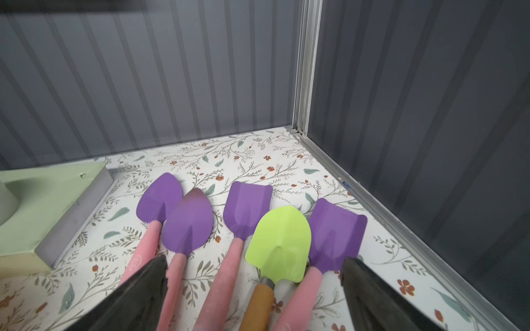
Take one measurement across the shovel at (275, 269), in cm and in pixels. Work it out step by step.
Actual span ≈ 5.9 cm
Edge pixels: (253, 265), (303, 276)
Apparent span = √((303 − 253)² + (276 − 265)²) = 51 px
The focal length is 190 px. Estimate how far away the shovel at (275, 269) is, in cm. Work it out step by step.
Depth = focal length × actual span / apparent span = 190 × 5.9 / 51 = 22.0 cm
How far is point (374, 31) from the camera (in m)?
0.326
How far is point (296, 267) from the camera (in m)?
0.220
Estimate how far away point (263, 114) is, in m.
0.573
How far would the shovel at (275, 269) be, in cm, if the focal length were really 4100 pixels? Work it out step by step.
Depth = focal length × actual span / apparent span = 4100 × 5.9 / 51 = 474.3 cm
